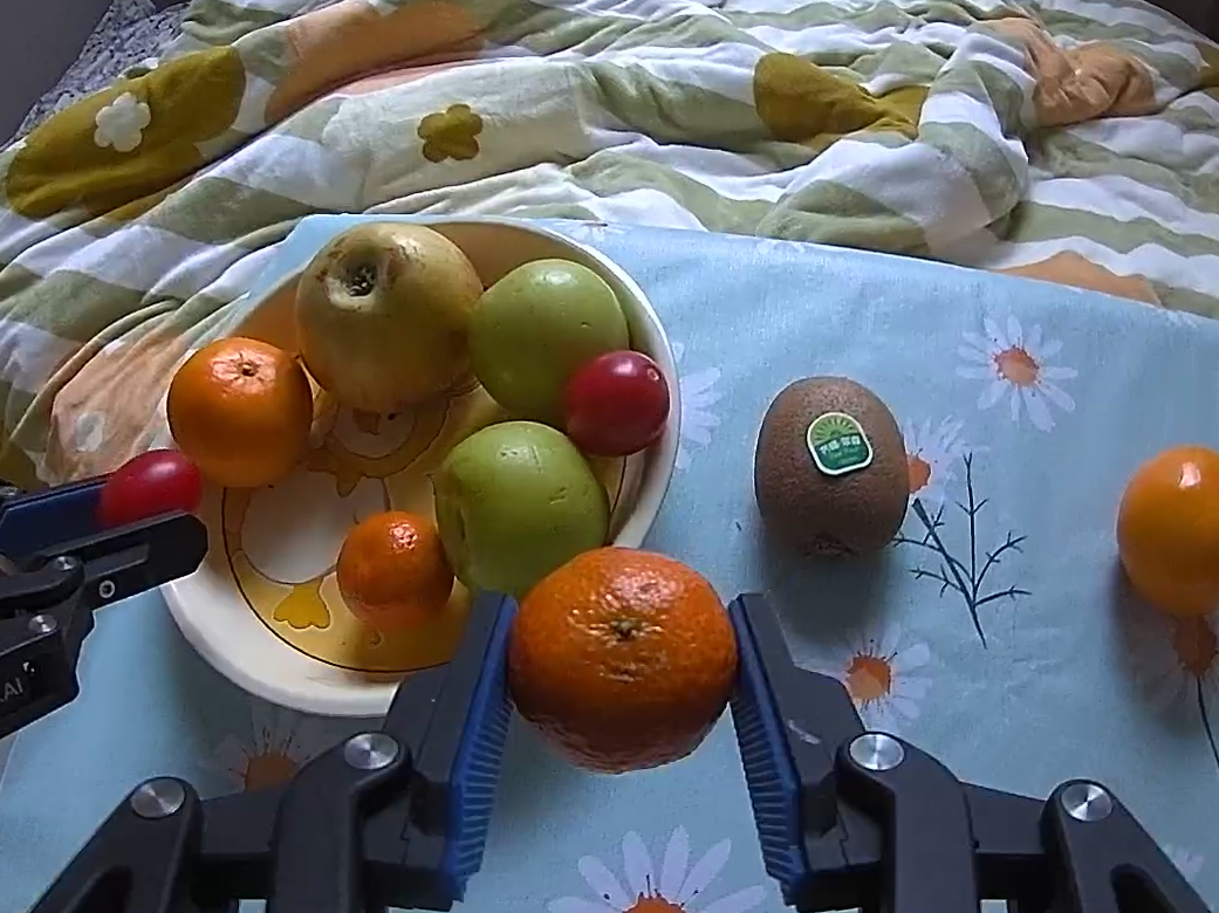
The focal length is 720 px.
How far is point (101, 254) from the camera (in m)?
0.618
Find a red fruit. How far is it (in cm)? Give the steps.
Location: (616, 404)
Endpoints: (563, 403), (669, 403)
Span in the image = 669 - 563 = 106 px
Real span ≈ 3.0 cm
Distance = focal length * real span / span in the image = 720 * 3.0 / 106 = 20.4 cm
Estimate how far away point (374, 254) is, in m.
0.232
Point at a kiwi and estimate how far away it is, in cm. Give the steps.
Location: (831, 452)
Endpoints: (754, 466), (906, 466)
Span in the image = 906 - 754 = 152 px
Real span ≈ 4.7 cm
Distance = focal length * real span / span in the image = 720 * 4.7 / 152 = 22.3 cm
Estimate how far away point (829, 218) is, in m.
0.476
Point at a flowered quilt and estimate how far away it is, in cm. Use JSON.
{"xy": [694, 55], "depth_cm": 64.6}
